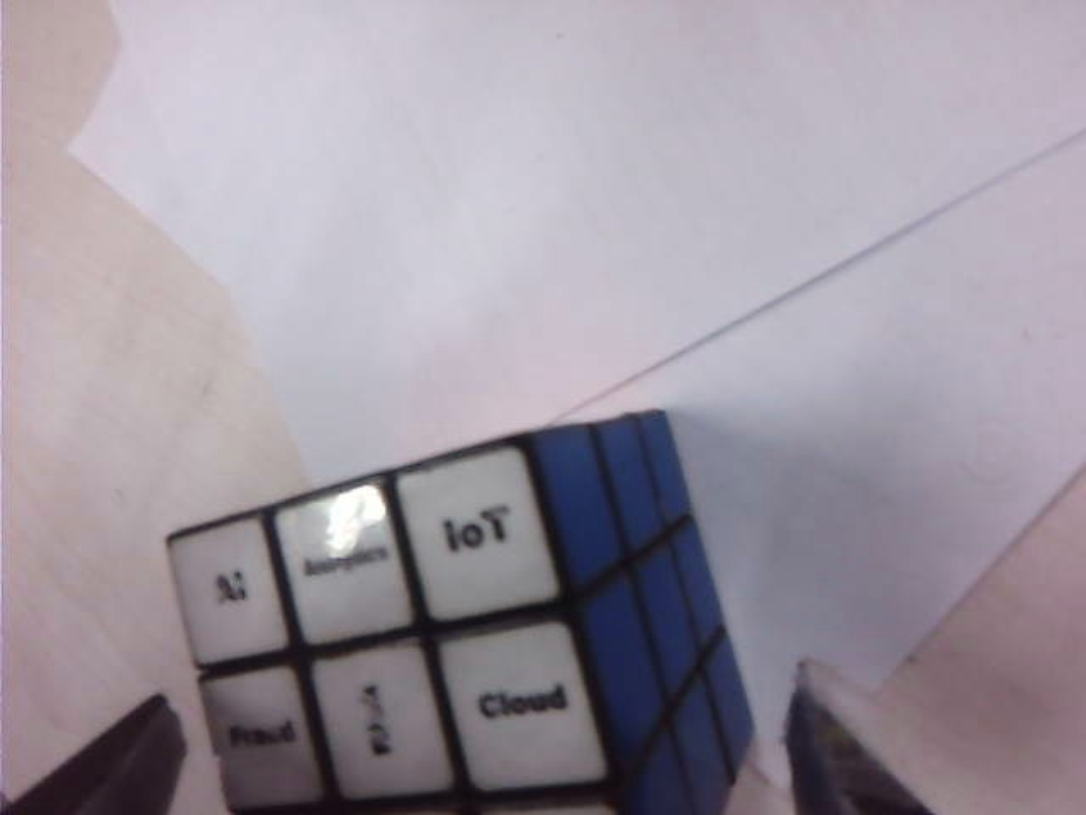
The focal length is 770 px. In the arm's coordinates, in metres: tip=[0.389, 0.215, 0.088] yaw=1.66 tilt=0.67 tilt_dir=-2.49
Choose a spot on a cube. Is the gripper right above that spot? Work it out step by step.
Cube: pixel (460, 652)
Spot straight below the gripper: (480, 705)
Offset right in the image ≈ 0.002 m
Offset up in the image ≈ 0.009 m
Image right, in the arm's axes = (cos(yaw), sin(yaw)) = (cos(1.66), sin(1.66)) = (-0.089, 0.996)
Image up, in the arm's axes = (-sin(yaw), cos(yaw)) = (-0.996, -0.089)
Move = offset right × image right + offset up × image up = 0.002 × (-0.089, 0.996) + 0.009 × (-0.996, -0.089) = (-0.009, 0.001) m
Target = tip + move = (0.389, 0.215) + (-0.009, 0.001) = (0.380, 0.216) m
Length of the move = √((-0.009)² + 0.001²) = 0.009 m
Lined up (within 0.02 m)? 0.009 < 0.02, so yes
